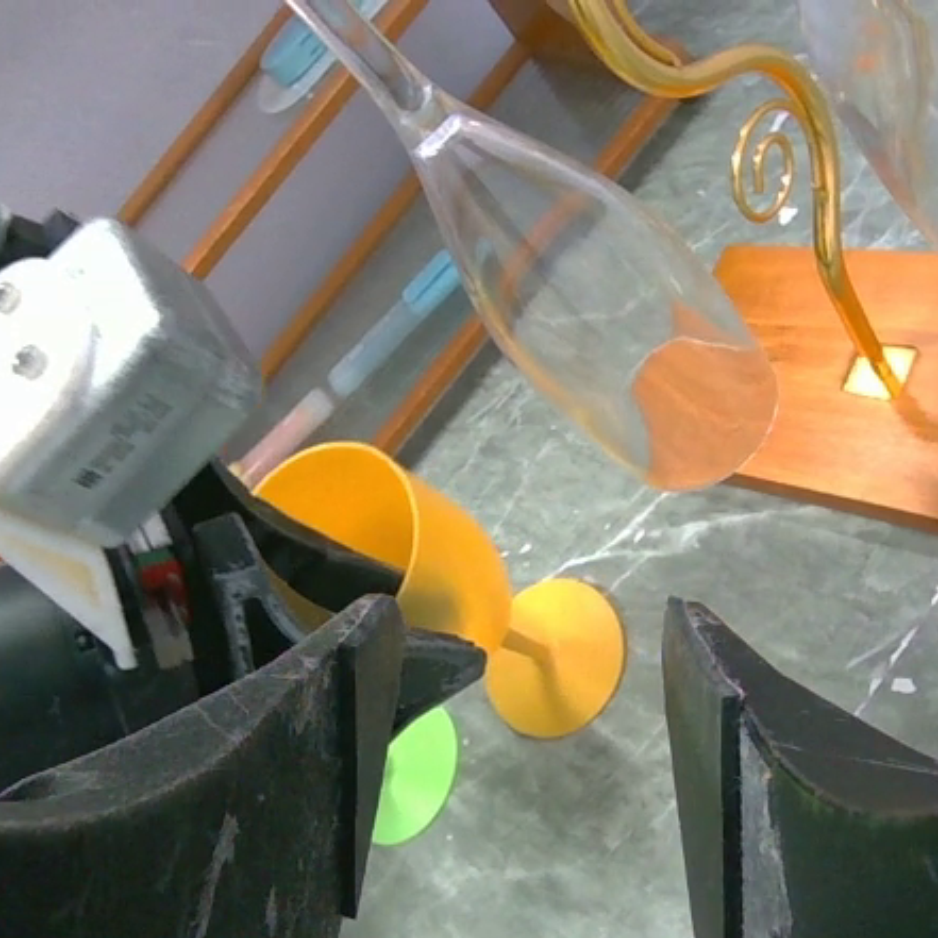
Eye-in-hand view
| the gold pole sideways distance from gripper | 1.9 centimeters right |
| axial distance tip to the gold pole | 16.6 centimeters |
